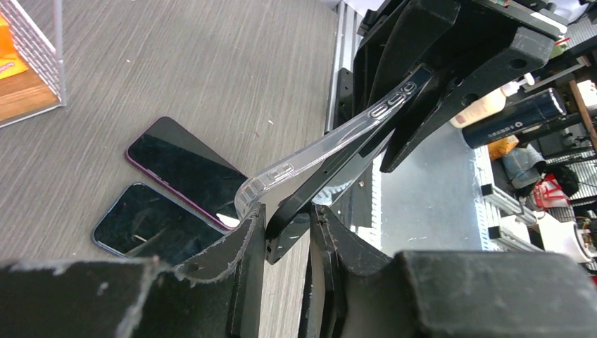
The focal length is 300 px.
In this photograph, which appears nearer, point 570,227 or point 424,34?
point 424,34

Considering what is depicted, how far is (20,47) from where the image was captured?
0.899 feet

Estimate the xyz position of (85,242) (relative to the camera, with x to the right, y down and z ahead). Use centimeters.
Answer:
(-19.4, 6.7, 27.5)

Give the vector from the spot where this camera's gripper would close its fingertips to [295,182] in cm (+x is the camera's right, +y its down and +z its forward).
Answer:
(0.2, -1.2, 0.2)

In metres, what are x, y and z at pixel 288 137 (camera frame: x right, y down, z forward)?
(-0.014, -0.049, 0.463)

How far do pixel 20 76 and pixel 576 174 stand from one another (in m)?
3.71

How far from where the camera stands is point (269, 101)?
46.3 centimetres

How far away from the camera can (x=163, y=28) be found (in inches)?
15.68

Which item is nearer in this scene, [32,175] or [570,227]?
[32,175]

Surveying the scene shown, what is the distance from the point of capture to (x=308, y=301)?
0.39m

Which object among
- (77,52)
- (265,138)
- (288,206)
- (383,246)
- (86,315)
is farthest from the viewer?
(383,246)

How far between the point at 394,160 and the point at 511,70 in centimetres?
8.8

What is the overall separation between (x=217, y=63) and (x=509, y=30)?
36.6 cm

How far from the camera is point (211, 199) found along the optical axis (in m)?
0.35

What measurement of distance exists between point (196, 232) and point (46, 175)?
5.69 inches

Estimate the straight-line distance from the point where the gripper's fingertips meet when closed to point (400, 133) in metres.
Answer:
0.11

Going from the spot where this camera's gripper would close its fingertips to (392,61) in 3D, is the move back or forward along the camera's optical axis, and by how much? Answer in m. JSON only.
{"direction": "forward", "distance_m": 0.025}

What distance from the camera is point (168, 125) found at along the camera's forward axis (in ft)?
1.15

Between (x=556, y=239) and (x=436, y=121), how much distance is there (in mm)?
909

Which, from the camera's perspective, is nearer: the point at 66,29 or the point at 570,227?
the point at 66,29

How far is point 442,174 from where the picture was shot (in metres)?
0.69

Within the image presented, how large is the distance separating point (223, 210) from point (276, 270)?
0.10 meters

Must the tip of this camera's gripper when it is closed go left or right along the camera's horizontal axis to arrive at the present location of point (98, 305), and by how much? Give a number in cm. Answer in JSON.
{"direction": "left", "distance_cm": 1.7}

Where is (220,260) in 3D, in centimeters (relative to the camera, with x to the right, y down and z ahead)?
(-2.0, 2.3, 7.7)

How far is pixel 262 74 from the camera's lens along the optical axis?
1.560 ft

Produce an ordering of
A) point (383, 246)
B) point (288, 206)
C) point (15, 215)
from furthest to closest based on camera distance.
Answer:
point (383, 246) > point (15, 215) > point (288, 206)

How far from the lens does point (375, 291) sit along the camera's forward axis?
43mm
